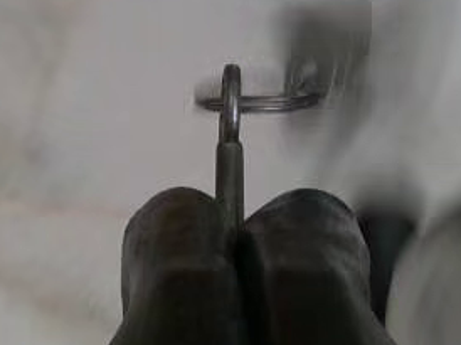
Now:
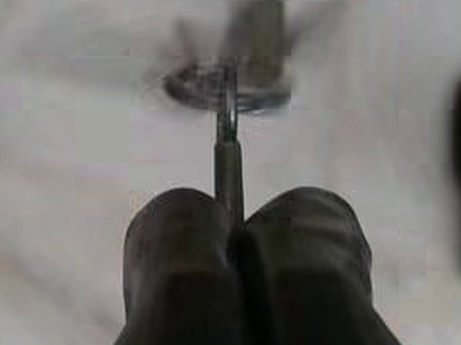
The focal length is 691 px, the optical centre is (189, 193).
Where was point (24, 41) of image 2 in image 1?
[79, 81]
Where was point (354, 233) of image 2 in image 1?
on the gripper
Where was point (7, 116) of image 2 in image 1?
[68, 159]
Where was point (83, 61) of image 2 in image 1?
[141, 93]
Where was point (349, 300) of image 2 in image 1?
on the gripper
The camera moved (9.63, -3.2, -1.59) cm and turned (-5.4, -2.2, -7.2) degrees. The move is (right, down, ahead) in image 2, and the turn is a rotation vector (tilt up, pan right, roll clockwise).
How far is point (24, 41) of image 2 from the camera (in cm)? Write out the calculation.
Same point in image 1: (79, 81)
Lens distortion: small
With the camera's turn undone = (79, 81) rotated by (5.4, 2.2, 7.2) degrees = (123, 2)
Shift in x = 123 - 24 = 99 px
Pixels from centre = 123 - 189 = -66 px
Depth = (focal length * move right - pixels from centre * move ahead) / shift = (691 * 9.63 - (-66) * (-1.59)) / 99 = (6654.33 - 104.94) / 99 = 6549.39 / 99 = 66.2 cm
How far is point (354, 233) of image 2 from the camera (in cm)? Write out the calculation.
Same point in image 1: it moves with the camera, so can't triangulate
Estimated depth ≈ 8.8 cm
